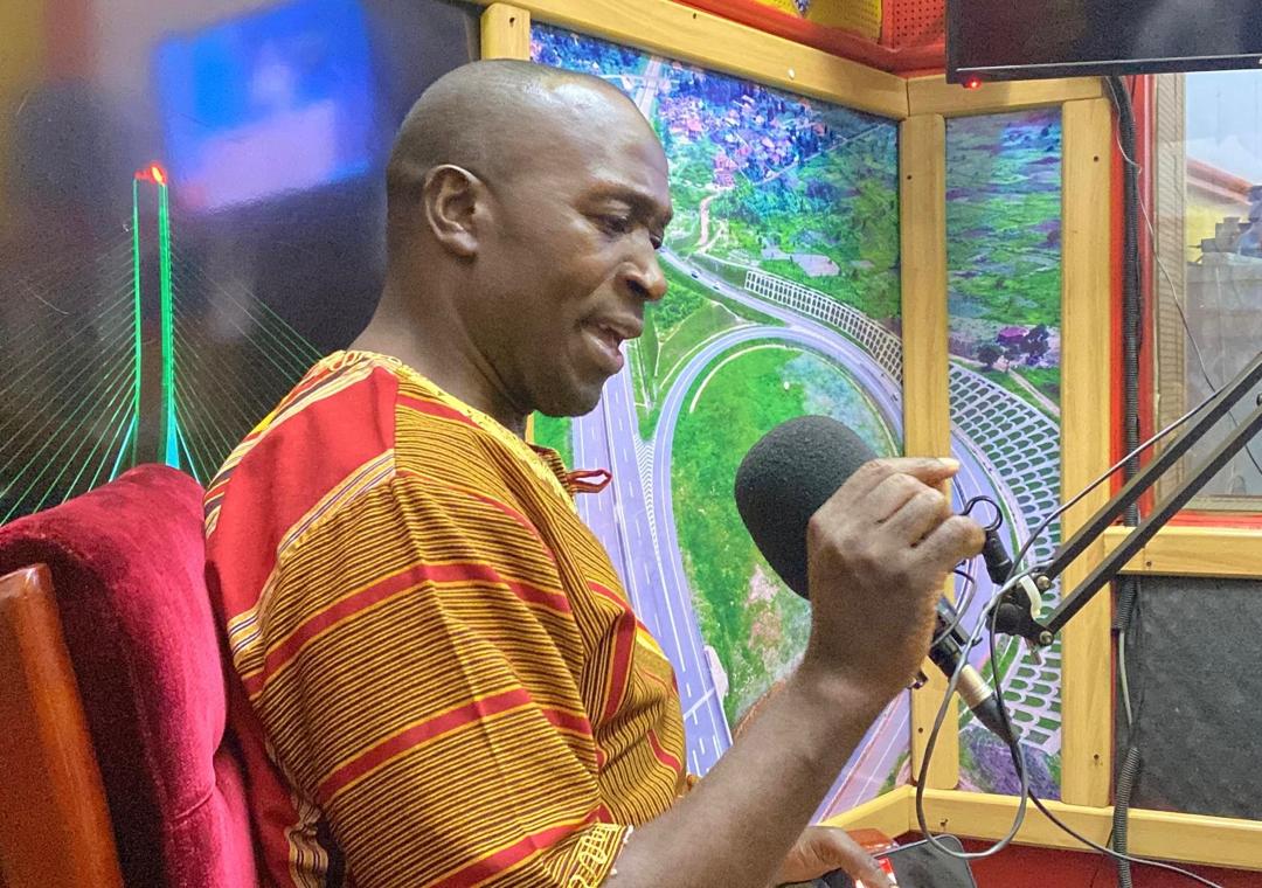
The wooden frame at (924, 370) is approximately 0.04 m in width.
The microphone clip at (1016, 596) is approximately 0.04 m in width.
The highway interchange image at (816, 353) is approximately 0.72 m in width.
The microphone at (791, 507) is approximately 0.10 m in width.
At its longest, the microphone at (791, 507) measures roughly 0.25 m.
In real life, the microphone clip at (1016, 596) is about 0.08 m long.
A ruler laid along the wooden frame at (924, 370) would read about 0.73 m.
